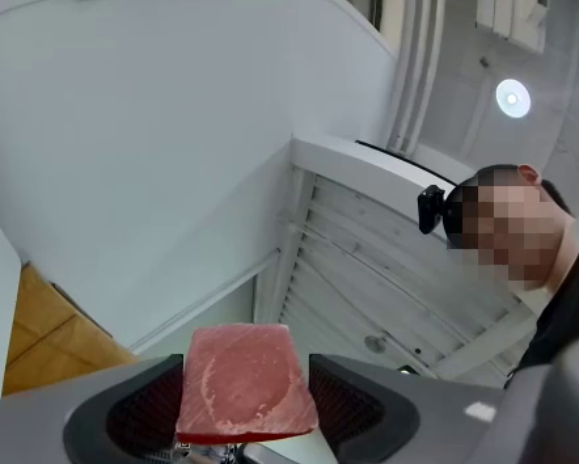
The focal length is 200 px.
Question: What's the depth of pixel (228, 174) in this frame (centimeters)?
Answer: 106.6 centimeters

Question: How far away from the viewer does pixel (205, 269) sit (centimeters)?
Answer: 127.7 centimeters

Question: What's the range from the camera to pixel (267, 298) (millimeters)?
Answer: 2495 millimeters

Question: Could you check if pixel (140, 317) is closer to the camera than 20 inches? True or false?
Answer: false

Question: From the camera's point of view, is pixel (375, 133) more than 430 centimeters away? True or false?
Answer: false

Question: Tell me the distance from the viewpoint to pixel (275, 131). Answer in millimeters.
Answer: 1194 millimeters

